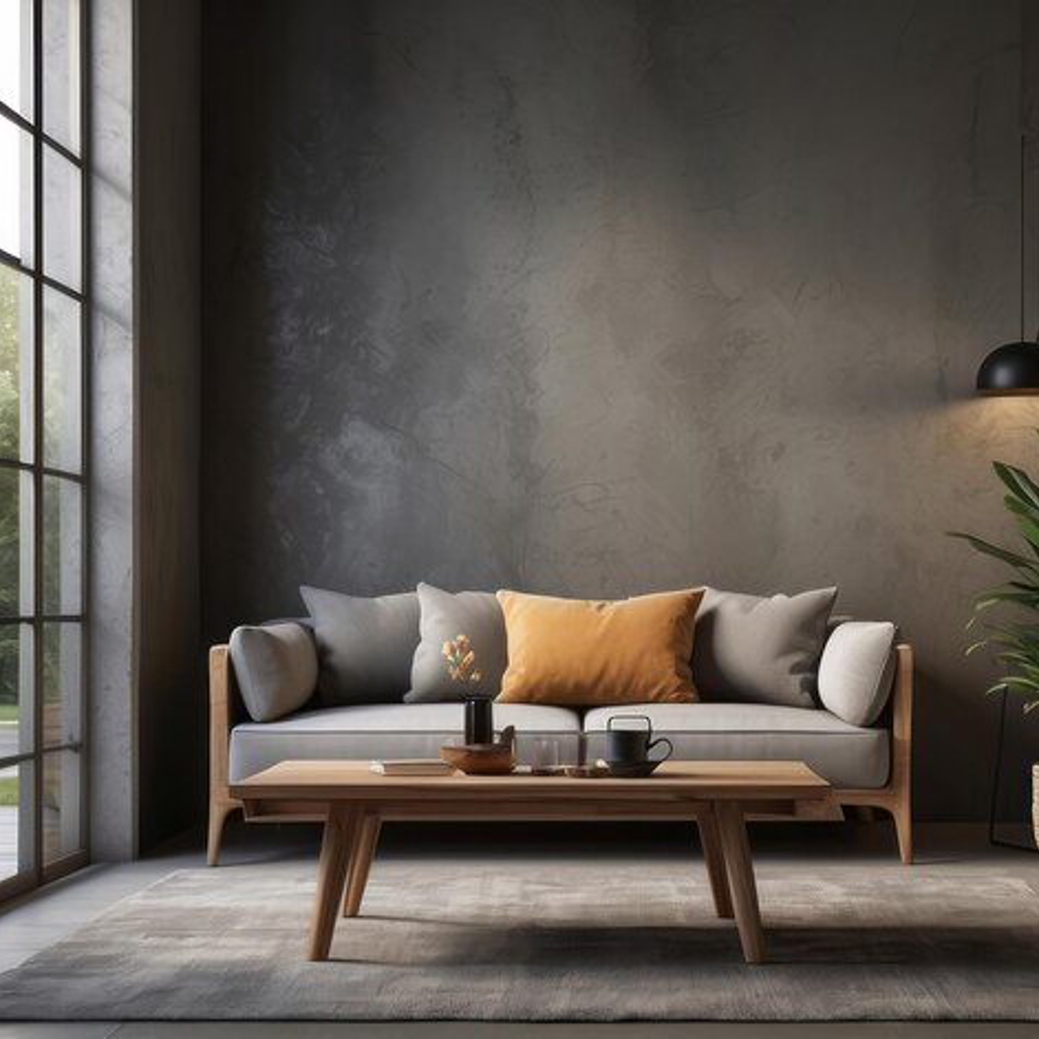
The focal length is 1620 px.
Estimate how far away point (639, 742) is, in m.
3.60
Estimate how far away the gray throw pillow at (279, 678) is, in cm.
478.9
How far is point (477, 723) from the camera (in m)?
3.74
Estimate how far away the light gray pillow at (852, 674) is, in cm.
480.9
